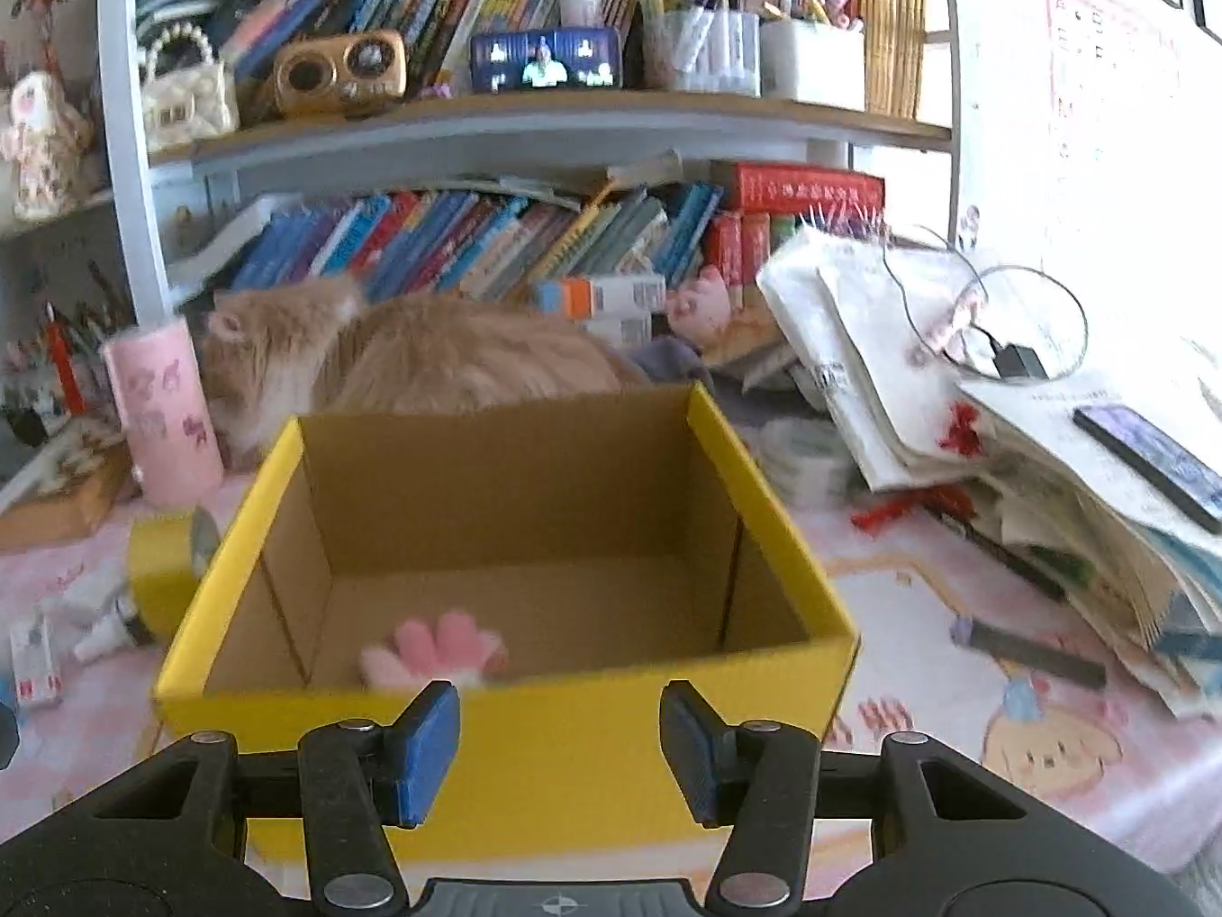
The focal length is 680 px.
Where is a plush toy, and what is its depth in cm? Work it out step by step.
Position in the image: (454, 652)
Edge pixels: (360, 660), (503, 644)
Size in the image = sqrt((503 - 360)^2 + (660 - 644)^2) = 144 px
True size ≈ 7.7 cm
Depth = focal length * true size / size in the image = 680 * 7.7 / 144 = 36.4 cm
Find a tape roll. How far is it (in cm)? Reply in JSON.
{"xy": [169, 550], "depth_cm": 34.4}
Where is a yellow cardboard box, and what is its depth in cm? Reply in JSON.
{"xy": [614, 534], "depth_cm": 42.1}
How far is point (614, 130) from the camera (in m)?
0.747
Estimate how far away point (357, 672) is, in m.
0.356
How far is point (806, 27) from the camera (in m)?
0.510
